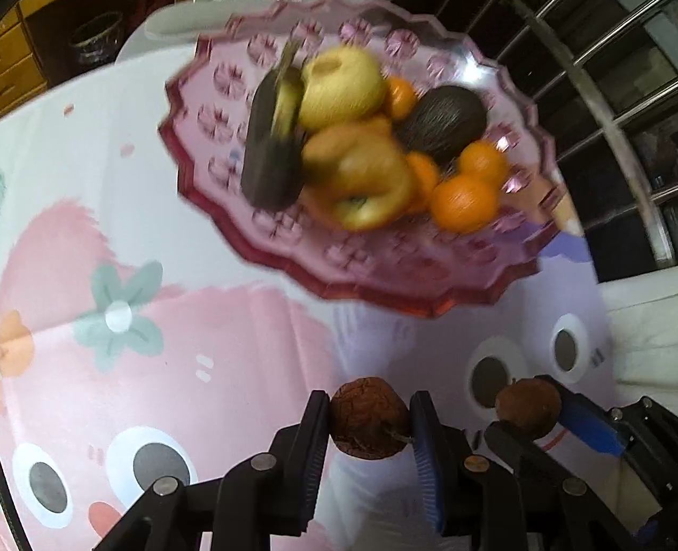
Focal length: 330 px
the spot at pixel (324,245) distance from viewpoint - 0.178 m
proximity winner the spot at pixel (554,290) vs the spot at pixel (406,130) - The spot at pixel (406,130)
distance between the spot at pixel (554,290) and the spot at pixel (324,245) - 0.231 m
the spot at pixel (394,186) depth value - 0.162 m
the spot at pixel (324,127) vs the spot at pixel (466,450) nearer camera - The spot at pixel (466,450)
